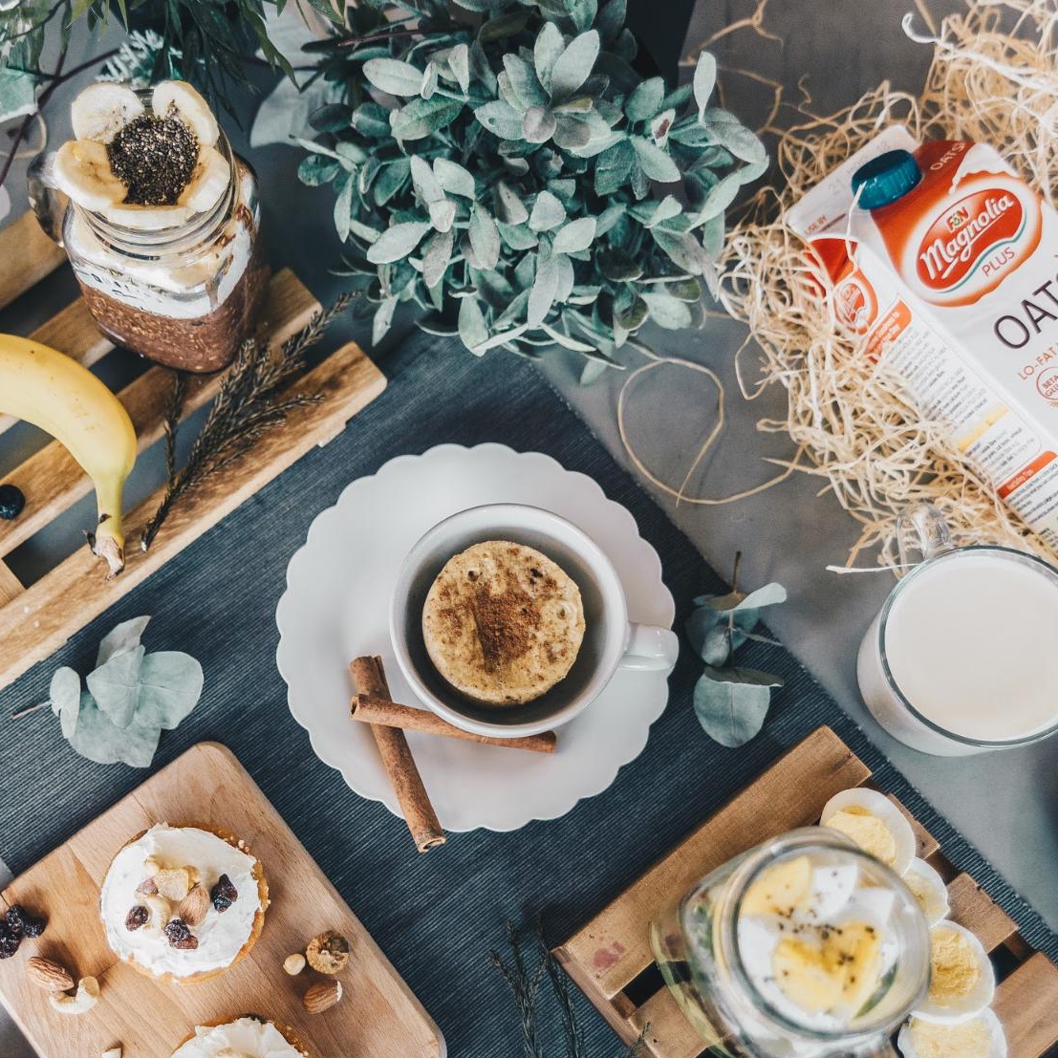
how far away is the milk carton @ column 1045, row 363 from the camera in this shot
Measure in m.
0.531 meters
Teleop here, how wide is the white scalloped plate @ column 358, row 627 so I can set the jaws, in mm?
171 millimeters
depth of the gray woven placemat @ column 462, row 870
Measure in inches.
23.7 inches
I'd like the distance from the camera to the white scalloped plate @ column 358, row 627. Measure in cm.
57.5 centimeters
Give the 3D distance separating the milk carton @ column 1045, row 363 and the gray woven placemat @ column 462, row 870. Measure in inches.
12.9 inches
